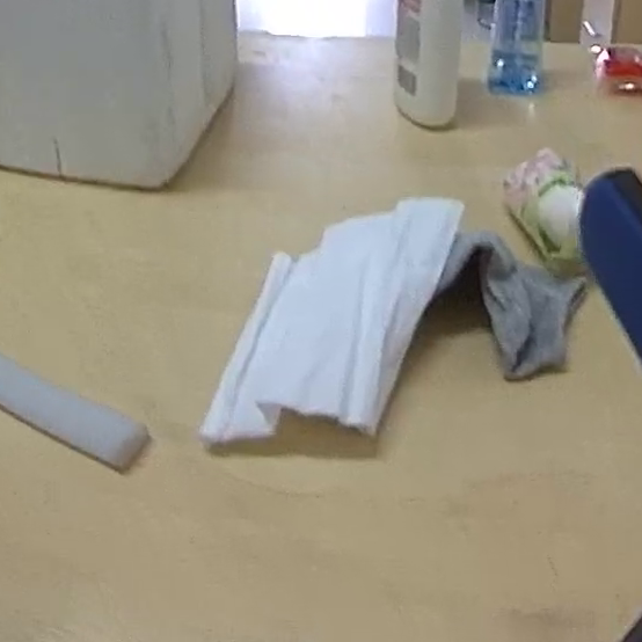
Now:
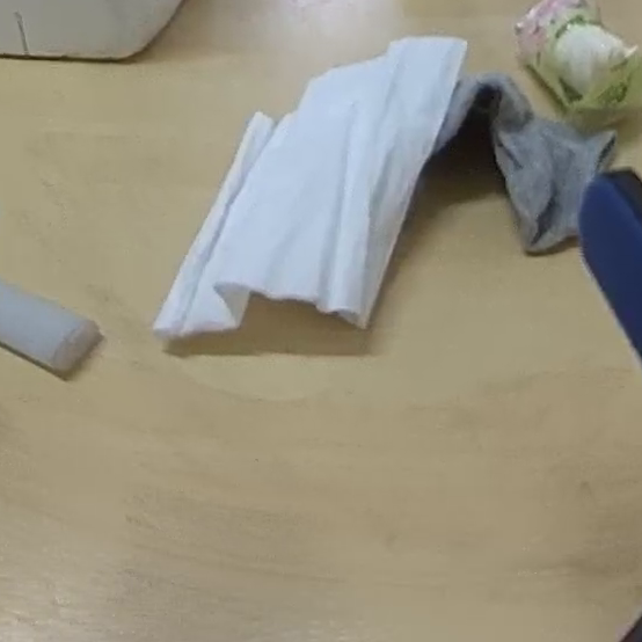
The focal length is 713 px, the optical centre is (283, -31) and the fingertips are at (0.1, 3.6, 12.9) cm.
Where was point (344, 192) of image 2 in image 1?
[360, 330]
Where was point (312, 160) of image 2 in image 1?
[333, 301]
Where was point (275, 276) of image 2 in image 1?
[305, 397]
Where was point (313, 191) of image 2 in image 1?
[335, 328]
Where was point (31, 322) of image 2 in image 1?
[88, 424]
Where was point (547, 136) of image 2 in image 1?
[528, 283]
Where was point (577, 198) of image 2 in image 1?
[551, 331]
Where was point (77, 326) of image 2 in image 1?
[130, 429]
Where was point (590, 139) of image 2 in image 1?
[564, 284]
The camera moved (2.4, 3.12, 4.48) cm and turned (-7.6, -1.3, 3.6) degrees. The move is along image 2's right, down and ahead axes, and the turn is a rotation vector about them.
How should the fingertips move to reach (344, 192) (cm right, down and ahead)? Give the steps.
In image 1: (360, 330)
Lens distortion: too large to triangulate
Estimated depth: about 21.5 cm
Right of the camera: about 1.9 cm
Down from the camera: about 7.0 cm
From the fingertips = (right, down, depth) - fingertips = (1.9, 7.0, 21.5) - (0.1, 3.6, 12.9) = (1.8, 3.4, 8.6) cm
Between the fingers? no
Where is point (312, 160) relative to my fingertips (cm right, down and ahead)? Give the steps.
In image 1: (333, 301)
Lens distortion: too large to triangulate
Estimated depth: about 23.0 cm
Right of the camera: about 1.0 cm
Down from the camera: about 6.3 cm
From the fingertips = (right, down, depth) - fingertips = (1.0, 6.3, 23.0) - (0.1, 3.6, 12.9) = (0.9, 2.7, 10.1) cm
Between the fingers? no
